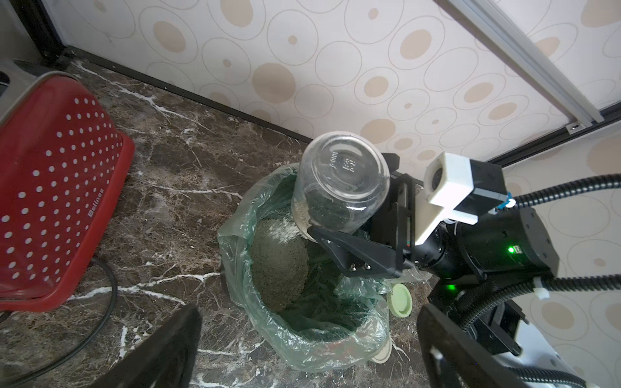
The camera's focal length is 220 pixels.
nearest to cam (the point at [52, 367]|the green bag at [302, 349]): the green bag at [302, 349]
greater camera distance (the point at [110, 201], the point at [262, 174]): the point at [262, 174]
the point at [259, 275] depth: 0.411 m
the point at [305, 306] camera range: 0.391 m
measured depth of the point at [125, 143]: 0.389 m
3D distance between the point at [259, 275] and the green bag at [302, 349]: 0.215 m
